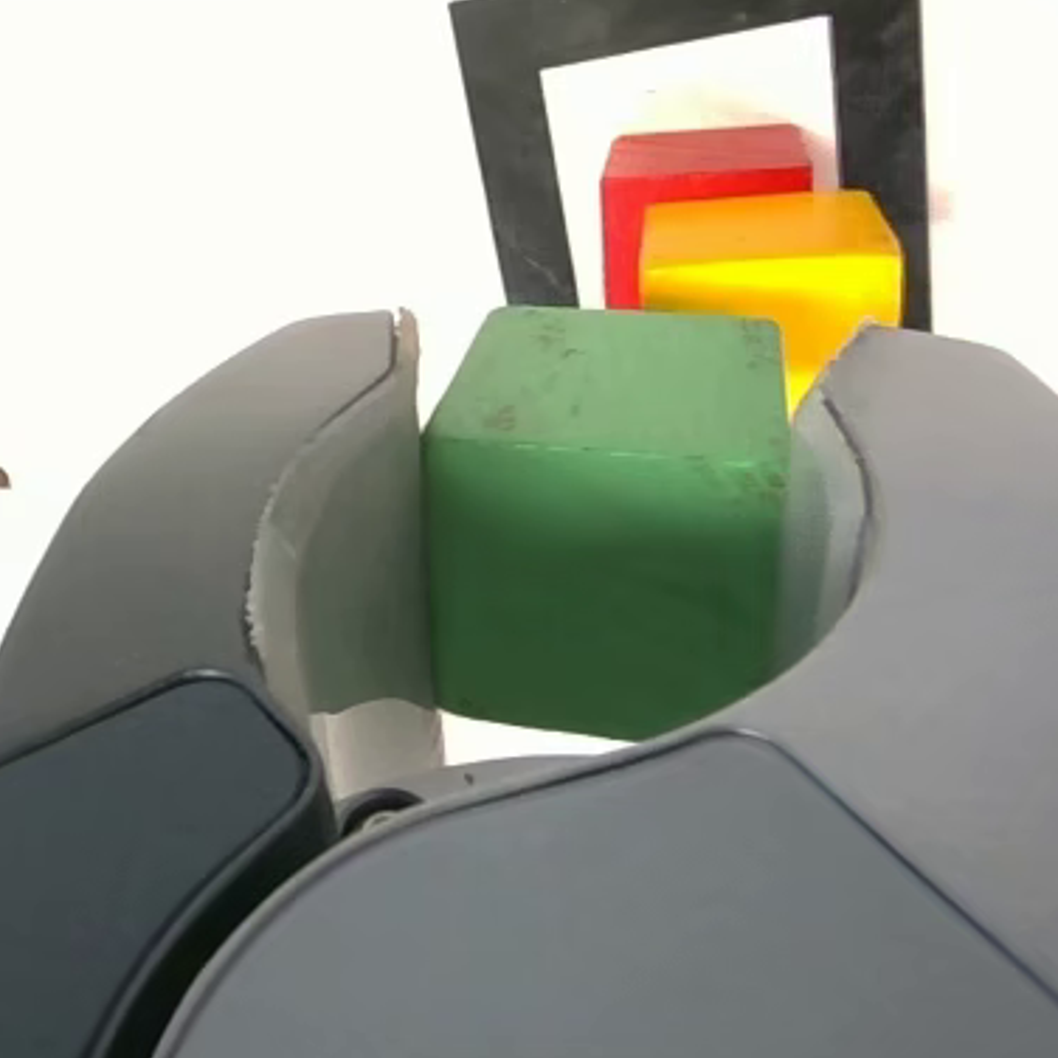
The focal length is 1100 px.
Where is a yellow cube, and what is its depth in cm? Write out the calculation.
Pixel: (803, 260)
Edges: (642, 299), (899, 299)
Apparent size = 899 − 642 = 257 px
Real size ≈ 4.0 cm
Depth = focal length × real size / apparent size = 1100 × 4.0 / 257 = 17.1 cm
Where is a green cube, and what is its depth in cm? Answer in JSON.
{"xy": [538, 457], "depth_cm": 11.1}
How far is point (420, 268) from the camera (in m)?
0.27
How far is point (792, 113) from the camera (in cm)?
23.8
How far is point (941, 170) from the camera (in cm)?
23.6
